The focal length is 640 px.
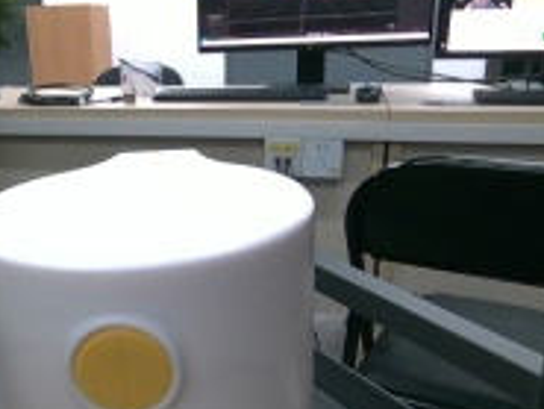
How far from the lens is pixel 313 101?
1.574m

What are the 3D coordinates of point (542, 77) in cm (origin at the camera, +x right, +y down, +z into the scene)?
(64.6, -30.2, 171.9)

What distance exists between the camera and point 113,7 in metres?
4.162

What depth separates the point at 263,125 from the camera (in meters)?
1.458

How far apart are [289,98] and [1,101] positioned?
761mm

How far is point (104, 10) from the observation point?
13.536 feet

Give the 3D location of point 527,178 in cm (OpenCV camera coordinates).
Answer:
(29.0, -2.8, 80.1)

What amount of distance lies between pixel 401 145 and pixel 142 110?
1.918ft

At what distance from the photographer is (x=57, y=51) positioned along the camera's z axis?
12.957 feet

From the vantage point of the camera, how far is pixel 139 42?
4.147m

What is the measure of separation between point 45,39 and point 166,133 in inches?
113.86

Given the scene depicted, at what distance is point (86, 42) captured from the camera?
12.926 feet

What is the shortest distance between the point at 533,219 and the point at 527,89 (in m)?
0.934

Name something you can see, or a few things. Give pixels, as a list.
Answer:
- white-lid jar (145,351)

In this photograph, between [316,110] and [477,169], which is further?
[316,110]

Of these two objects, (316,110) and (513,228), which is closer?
(513,228)

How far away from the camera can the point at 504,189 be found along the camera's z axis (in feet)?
2.689
